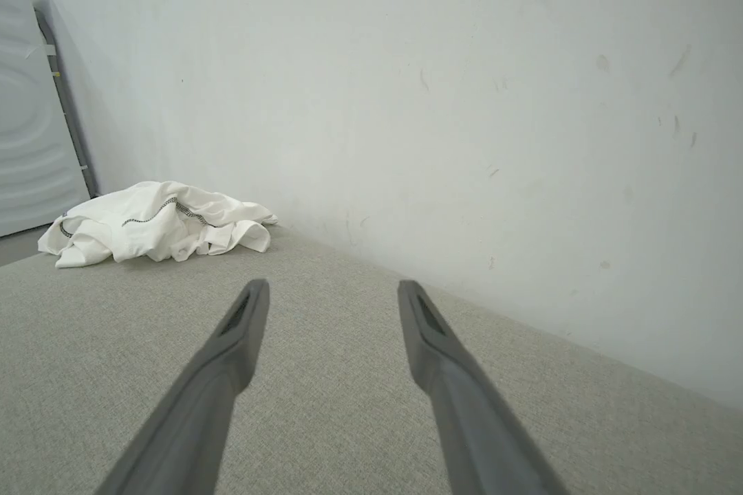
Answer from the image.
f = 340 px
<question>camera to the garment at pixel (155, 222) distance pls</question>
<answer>0.404 metres</answer>
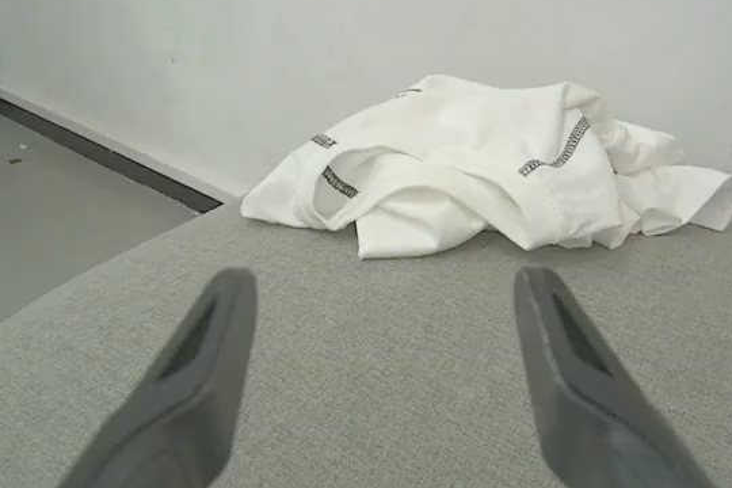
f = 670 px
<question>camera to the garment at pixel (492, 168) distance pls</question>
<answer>0.394 metres</answer>
